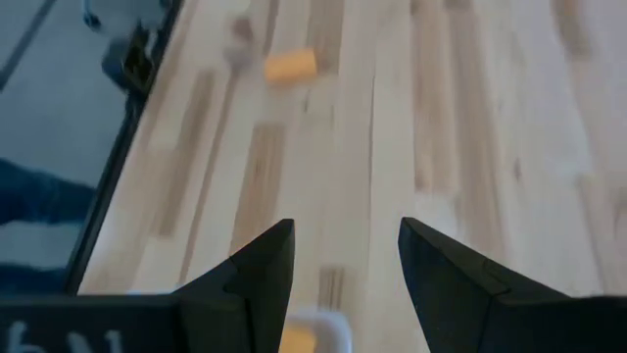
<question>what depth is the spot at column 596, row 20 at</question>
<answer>Its depth is about 38.6 cm.</answer>
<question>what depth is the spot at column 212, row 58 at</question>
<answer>Its depth is about 40.8 cm.</answer>
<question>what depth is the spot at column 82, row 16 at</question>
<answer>Its depth is about 173.9 cm.</answer>
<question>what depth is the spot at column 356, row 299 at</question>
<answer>Its depth is about 28.1 cm.</answer>
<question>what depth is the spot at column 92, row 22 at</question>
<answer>Its depth is about 169.7 cm.</answer>
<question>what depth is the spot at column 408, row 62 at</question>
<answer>Its depth is about 38.1 cm.</answer>
